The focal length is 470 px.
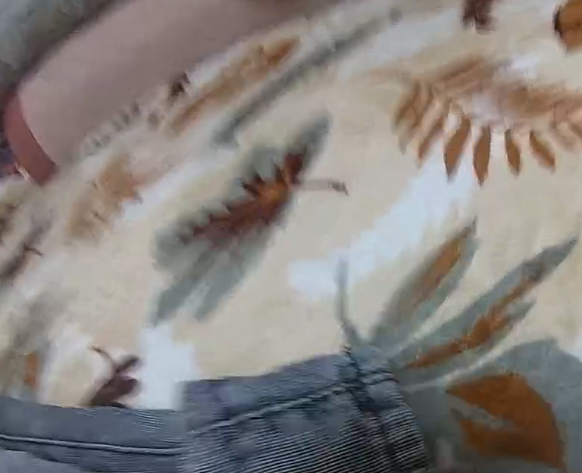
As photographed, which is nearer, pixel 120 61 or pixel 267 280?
pixel 267 280

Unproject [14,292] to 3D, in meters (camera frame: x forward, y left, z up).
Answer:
(0.461, 0.316, -0.038)

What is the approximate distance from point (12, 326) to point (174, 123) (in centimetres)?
26.9

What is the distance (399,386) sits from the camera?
0.540 feet

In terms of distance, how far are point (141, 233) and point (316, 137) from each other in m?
0.15

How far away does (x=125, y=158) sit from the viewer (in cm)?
51.5

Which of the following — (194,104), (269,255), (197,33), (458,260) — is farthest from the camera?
(197,33)

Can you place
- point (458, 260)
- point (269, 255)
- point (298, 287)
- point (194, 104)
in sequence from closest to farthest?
point (458, 260)
point (298, 287)
point (269, 255)
point (194, 104)

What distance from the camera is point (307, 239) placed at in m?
0.25

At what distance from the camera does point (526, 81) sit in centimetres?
26.8

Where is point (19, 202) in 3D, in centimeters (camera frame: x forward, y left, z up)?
(72.2, 47.8, 9.0)

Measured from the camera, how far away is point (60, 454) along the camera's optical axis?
222mm

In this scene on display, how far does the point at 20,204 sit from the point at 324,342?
0.73 m

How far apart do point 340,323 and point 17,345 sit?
0.34 m

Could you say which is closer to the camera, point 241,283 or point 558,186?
point 558,186

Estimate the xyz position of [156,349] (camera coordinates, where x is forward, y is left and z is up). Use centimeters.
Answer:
(26.1, 8.0, -6.2)

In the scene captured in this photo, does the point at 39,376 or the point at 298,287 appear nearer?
the point at 298,287

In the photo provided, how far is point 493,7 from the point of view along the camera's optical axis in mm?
373

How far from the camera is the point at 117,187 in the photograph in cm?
46.2

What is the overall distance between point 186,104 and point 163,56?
14.6 cm

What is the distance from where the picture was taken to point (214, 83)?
1.768ft

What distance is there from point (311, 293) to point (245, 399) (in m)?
0.07

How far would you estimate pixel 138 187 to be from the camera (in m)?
0.43
